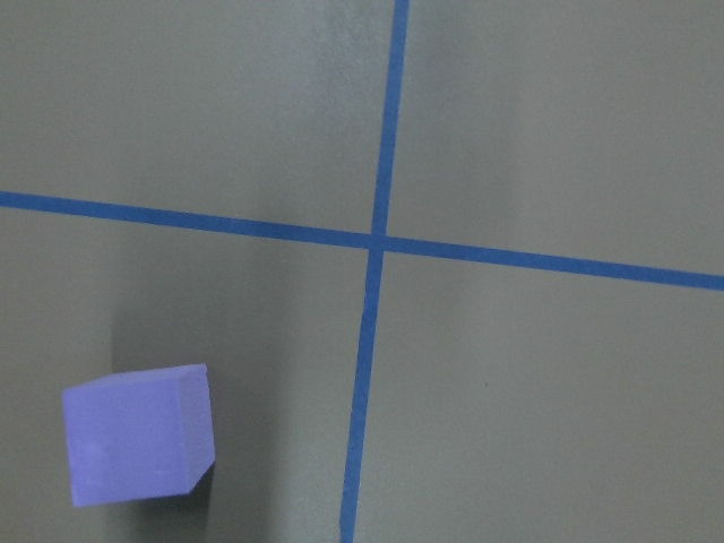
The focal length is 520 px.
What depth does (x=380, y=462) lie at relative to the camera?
0.337 metres

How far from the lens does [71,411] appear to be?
272mm

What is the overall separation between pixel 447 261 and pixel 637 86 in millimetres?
181

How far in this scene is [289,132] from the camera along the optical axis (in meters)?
0.345

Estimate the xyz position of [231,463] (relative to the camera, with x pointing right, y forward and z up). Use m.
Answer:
(-0.083, 0.332, -0.123)

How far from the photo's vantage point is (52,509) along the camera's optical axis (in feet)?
1.067

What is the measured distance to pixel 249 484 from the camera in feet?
1.089

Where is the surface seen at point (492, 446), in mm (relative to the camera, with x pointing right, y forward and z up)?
(85, 341, -115)

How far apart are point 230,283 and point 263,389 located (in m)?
0.072

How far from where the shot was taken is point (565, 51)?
1.173 feet

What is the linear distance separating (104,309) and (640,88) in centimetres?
38.8

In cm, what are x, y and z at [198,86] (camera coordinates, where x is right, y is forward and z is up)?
(-10.8, 34.3, 12.1)

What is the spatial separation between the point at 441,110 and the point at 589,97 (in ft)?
0.338

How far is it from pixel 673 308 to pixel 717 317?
3.2 cm

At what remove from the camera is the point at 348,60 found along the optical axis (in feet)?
1.146

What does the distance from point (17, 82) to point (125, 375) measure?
0.204m

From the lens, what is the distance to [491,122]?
1.156 ft

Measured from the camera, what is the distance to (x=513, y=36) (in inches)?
14.02
